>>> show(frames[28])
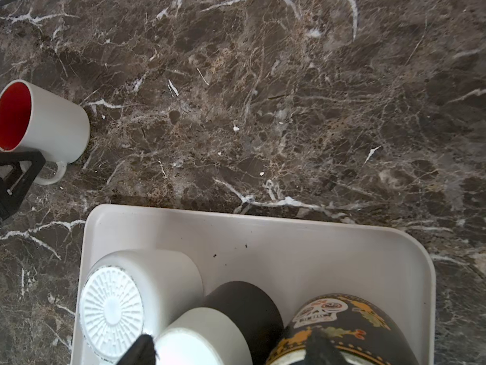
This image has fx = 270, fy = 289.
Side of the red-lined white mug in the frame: left.
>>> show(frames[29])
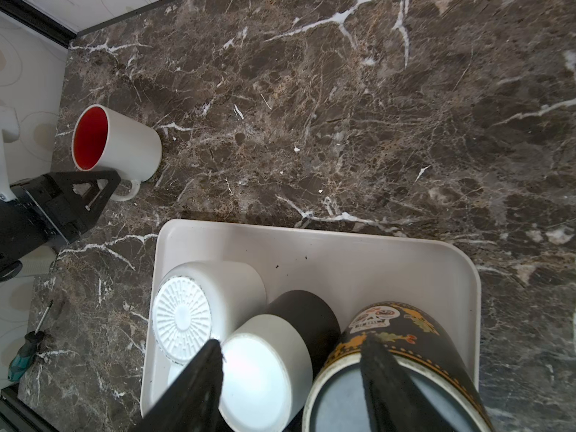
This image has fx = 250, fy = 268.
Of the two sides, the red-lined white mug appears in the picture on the left.
